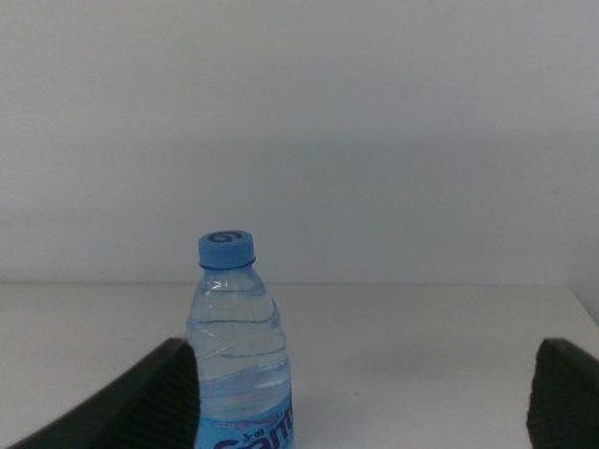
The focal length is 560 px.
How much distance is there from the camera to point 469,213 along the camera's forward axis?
0.629 m

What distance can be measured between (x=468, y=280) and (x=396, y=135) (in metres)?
0.193

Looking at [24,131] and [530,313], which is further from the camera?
[24,131]

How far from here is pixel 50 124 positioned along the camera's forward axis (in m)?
0.666

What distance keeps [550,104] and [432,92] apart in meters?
0.124

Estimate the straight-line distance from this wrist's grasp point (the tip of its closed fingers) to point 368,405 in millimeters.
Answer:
346

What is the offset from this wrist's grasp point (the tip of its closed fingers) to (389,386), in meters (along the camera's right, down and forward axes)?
(0.061, 0.103, 0.350)

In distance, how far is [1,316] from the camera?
0.612 metres

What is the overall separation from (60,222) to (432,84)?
46.6cm

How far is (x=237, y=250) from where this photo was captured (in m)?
0.321

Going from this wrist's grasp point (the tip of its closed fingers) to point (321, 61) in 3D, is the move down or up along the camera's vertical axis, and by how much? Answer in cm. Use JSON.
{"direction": "up", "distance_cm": 20.4}

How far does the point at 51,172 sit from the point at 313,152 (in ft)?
1.018

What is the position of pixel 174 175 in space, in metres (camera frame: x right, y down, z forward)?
(-0.145, -0.057, 0.665)

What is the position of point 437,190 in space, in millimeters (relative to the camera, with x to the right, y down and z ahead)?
(155, -39, 626)

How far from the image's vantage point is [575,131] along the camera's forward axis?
1.918 feet

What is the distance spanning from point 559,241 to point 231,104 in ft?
1.309

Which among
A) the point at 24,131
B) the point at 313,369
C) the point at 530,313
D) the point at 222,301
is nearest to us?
the point at 222,301

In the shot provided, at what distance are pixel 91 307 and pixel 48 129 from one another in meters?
0.212

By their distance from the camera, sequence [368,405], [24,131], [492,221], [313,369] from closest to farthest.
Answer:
[368,405] → [313,369] → [492,221] → [24,131]

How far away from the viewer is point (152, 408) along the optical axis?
0.315ft

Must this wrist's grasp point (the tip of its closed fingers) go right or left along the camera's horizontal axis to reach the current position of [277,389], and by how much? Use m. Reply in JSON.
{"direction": "left", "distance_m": 0.027}

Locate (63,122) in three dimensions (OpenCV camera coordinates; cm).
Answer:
(-26.7, -11.5, 66.3)

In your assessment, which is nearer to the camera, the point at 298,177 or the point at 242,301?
the point at 242,301

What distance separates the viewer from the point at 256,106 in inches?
24.64

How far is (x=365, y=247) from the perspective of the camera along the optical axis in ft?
2.166

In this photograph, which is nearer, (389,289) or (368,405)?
(368,405)

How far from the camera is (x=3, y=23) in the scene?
2.088 feet
